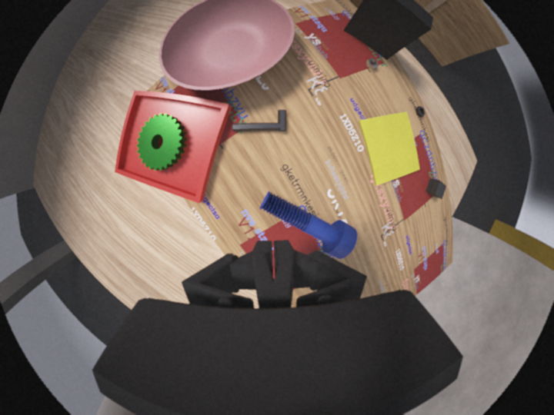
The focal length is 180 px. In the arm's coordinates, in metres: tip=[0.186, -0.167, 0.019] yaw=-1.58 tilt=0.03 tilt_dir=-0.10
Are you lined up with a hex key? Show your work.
Hex key: at (264, 125)
Spot straight below the gripper: (271, 213)
Offset right in the image ≈ -0.006 m
Offset up in the image ≈ 0.090 m
Image right, in the arm's axes = (cos(yaw), sin(yaw)) = (cos(-1.58), sin(-1.58)) = (-0.009, -1.000)
Image up, in the arm's axes = (-sin(yaw), cos(yaw)) = (1.000, -0.009)
Move = offset right × image right + offset up × image up = -0.006 × (-0.009, -1.000) + 0.090 × (1.000, -0.009) = (0.090, 0.005) m
New position = tip + move = (0.186, -0.167) + (0.090, 0.005) = (0.276, -0.162) m
Distance to move = √(0.090² + 0.005²) = 0.090 m
Lined up (within 0.02 m)? 0.090 ≥ 0.02, so no
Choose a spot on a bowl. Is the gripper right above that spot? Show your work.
Bowl: at (225, 42)
Spot straight below the gripper: (271, 213)
Offset right in the image ≈ -0.048 m
Offset up in the image ≈ 0.198 m
Image right, in the arm's axes = (cos(yaw), sin(yaw)) = (cos(-1.58), sin(-1.58)) = (-0.009, -1.000)
Image up, in the arm's axes = (-sin(yaw), cos(yaw)) = (1.000, -0.009)
Move = offset right × image right + offset up × image up = -0.048 × (-0.009, -1.000) + 0.198 × (1.000, -0.009) = (0.198, 0.046) m
New position = tip + move = (0.186, -0.167) + (0.198, 0.046) = (0.384, -0.121) m
Distance to move = √(0.198² + 0.046²) = 0.203 m
Lined up (within 0.02 m)? 0.203 ≥ 0.02, so no
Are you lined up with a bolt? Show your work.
Bolt: at (314, 226)
Spot straight below the gripper: (271, 213)
Offset right in the image ≈ 0.039 m
Offset up in the image ≈ -0.005 m
Image right, in the arm's axes = (cos(yaw), sin(yaw)) = (cos(-1.58), sin(-1.58)) = (-0.009, -1.000)
Image up, in the arm's axes = (-sin(yaw), cos(yaw)) = (1.000, -0.009)
Move = offset right × image right + offset up × image up = 0.039 × (-0.009, -1.000) + (-0.005) × (1.000, -0.009) = (-0.005, -0.039) m
New position = tip + move = (0.186, -0.167) + (-0.005, -0.039) = (0.181, -0.206) m
Distance to move = √((-0.005)² + (-0.039)²) = 0.039 m
Lined up (within 0.02 m)? 0.039 ≥ 0.02, so no
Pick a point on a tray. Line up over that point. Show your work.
Tray: at (196, 141)
Spot straight below the gripper: (271, 213)
Offset right in the image ≈ -0.077 m
Offset up in the image ≈ 0.080 m
Image right, in the arm's axes = (cos(yaw), sin(yaw)) = (cos(-1.58), sin(-1.58)) = (-0.009, -1.000)
Image up, in the arm's axes = (-sin(yaw), cos(yaw)) = (1.000, -0.009)
Move = offset right × image right + offset up × image up = -0.077 × (-0.009, -1.000) + 0.080 × (1.000, -0.009) = (0.081, 0.076) m
New position = tip + move = (0.186, -0.167) + (0.081, 0.076) = (0.267, -0.091) m
Distance to move = √(0.081² + 0.076²) = 0.111 m
Lined up before moving (within 0.02 m)? 0.111 ≥ 0.02, so no
